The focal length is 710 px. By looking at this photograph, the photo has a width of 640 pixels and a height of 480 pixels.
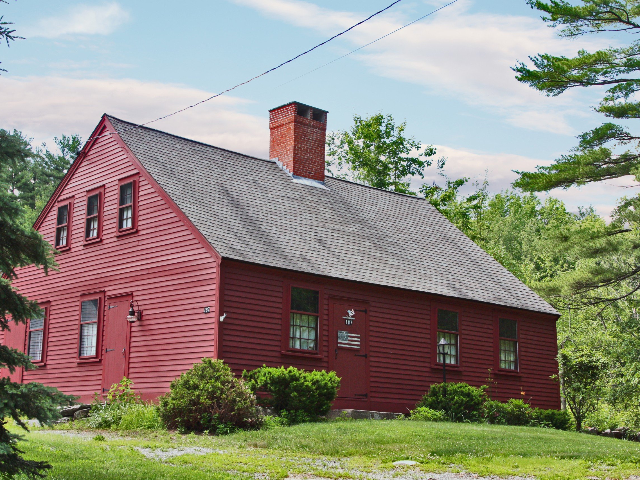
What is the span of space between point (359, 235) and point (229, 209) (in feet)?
13.8

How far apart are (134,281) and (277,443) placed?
7019 millimetres

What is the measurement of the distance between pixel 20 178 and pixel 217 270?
126 ft

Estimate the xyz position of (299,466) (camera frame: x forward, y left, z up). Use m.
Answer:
(8.75, 0.25, -2.81)

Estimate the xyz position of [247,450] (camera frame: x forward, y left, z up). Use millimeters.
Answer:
(10015, 1035, -2986)

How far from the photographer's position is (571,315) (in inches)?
1256

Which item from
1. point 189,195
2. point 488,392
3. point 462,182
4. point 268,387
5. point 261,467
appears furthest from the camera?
point 462,182

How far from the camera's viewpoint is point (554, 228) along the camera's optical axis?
61.2 ft

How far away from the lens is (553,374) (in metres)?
21.0

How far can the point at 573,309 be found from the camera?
20.7 metres

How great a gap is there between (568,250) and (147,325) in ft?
33.4

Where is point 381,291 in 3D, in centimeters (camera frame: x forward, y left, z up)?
(1700, -148, -123)

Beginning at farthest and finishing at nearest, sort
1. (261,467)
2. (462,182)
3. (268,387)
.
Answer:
(462,182) → (268,387) → (261,467)

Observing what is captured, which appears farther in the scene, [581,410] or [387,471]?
[581,410]

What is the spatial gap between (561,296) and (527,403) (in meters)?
3.43

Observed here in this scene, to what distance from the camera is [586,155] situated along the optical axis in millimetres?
16508

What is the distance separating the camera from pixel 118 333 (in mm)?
16116

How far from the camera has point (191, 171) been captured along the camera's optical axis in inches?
684

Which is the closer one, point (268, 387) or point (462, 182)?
point (268, 387)

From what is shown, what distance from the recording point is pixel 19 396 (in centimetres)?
588

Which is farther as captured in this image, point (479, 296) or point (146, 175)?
point (479, 296)

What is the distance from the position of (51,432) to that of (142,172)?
6373mm

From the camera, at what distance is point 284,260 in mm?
15205
